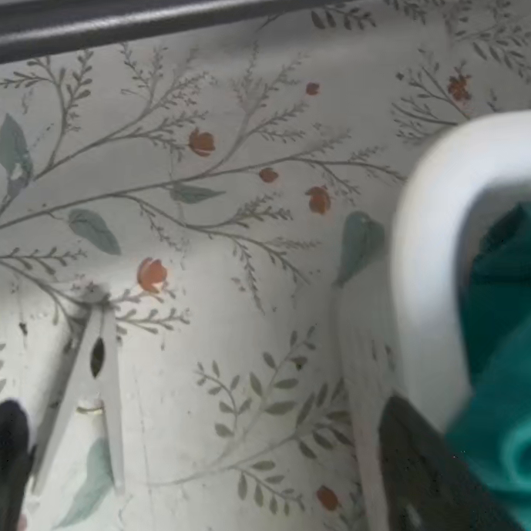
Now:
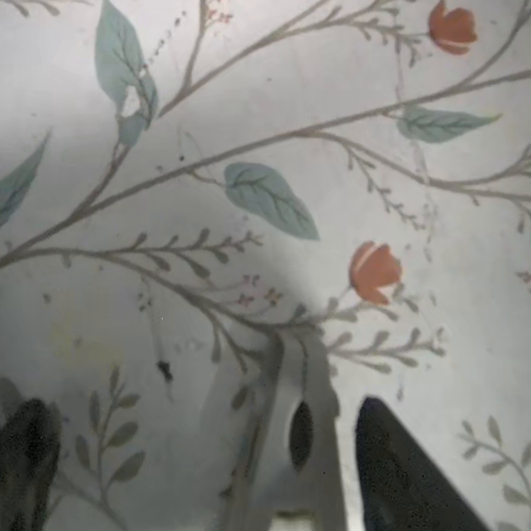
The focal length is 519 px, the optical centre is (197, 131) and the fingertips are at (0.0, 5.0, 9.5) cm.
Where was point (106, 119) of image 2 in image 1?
[1, 180]
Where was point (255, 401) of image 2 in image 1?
[74, 347]
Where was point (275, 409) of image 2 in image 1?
[83, 347]
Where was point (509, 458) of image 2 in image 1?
[223, 385]
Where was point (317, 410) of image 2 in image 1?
[108, 344]
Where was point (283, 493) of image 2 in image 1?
[83, 394]
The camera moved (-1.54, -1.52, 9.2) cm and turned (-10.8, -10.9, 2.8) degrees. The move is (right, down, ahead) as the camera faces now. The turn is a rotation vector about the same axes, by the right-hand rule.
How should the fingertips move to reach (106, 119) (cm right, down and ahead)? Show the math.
Match in image 1: (1, 180)
Lens distortion: small, but non-square pixels can throw off triangulation
Estimated depth ≈ 10.9 cm
Right of the camera = (x − centre x) × depth ÷ focal length = (106 − 197) × 10.9 ÷ 519 = -1.9 cm
Down from the camera = (y − centre y) × depth ÷ focal length = (119 − 131) × 10.9 ÷ 519 = -0.3 cm
From the fingertips = (right, down, depth) − fingertips = (-1.9, -0.3, 10.9) − (0.0, 5.0, 9.5) = (-1.9, -5.3, 1.4) cm
Is that point where the fingertips would close? no
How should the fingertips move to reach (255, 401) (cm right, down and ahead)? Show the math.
Match in image 1: (74, 347)
Lens distortion: small
Without the rotation = (74, 347) rotated by (10.8, 10.9, -2.8) degrees = (187, 238)
Shift in y = 238 − 401 = -163 px
Pixels from centre = 238 − 131 = 107 px
Depth = (focal length × move down − pixels from centre × move ahead) ÷ shift = (519 × (-1.52) − 107 × 9.2) ÷ (-163) = (-788.88 − 984.4) ÷ (-163) = -1773.28 ÷ (-163) = 10.9 cm
Right of the camera ≈ 1.2 cm
Down from the camera ≈ 5.3 cm
From the fingertips = (right, down, depth) − fingertips = (1.2, 5.3, 10.9) − (0.0, 5.0, 9.5) = (1.2, 0.3, 1.4) cm
Is that point where the fingertips would close? maybe
